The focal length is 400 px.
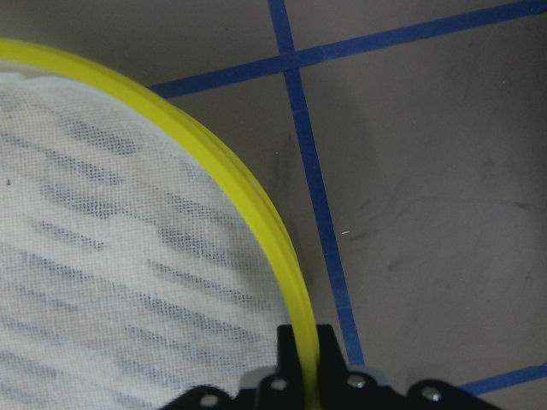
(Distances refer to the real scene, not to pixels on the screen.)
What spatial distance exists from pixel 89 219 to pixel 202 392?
101 millimetres

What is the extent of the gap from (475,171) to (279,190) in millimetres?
128

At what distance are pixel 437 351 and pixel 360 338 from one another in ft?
0.174

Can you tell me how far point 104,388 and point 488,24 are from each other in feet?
0.979

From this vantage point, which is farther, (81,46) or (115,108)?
(81,46)

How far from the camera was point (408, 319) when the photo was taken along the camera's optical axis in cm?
26.1

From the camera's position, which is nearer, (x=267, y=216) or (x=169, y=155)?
(x=267, y=216)

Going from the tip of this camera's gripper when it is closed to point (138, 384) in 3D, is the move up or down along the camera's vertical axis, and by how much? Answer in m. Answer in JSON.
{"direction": "down", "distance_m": 0.023}

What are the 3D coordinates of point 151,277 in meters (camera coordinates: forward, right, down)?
(0.176, -0.057, 0.033)

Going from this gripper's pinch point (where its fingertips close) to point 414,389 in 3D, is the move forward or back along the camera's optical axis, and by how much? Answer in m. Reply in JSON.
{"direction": "back", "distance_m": 0.051}

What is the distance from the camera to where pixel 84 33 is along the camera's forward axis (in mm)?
239

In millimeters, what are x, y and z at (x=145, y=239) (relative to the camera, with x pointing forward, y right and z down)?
(174, -59, 16)

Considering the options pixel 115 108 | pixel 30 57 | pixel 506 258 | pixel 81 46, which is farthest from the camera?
pixel 506 258

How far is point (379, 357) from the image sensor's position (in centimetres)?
26.1

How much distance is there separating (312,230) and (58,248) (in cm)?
14.3

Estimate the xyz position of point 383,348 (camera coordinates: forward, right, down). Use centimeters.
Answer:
(26.1, 6.9, 9.7)

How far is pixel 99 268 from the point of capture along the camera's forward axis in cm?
17.4

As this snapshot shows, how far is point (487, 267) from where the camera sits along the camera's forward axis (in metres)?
0.261

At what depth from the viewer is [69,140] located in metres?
0.166

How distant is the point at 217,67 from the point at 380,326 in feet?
0.646

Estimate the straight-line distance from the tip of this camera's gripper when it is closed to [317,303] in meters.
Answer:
0.099

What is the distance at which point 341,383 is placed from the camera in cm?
11.3

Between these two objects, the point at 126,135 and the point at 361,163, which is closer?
the point at 126,135

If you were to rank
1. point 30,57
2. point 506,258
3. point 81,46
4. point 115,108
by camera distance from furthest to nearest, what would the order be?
point 506,258 > point 81,46 > point 115,108 > point 30,57

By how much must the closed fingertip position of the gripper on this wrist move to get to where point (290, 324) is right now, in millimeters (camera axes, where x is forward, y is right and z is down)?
(8, -6, -8)

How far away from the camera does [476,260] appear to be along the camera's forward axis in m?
0.260

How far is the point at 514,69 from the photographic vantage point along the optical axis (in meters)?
0.253
